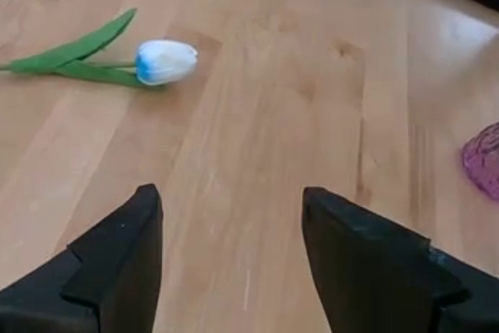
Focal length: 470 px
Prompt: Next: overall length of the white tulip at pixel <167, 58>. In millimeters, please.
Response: 45 mm

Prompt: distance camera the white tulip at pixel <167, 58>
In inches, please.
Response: 13.6 in

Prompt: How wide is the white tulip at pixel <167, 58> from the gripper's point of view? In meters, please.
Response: 0.032 m

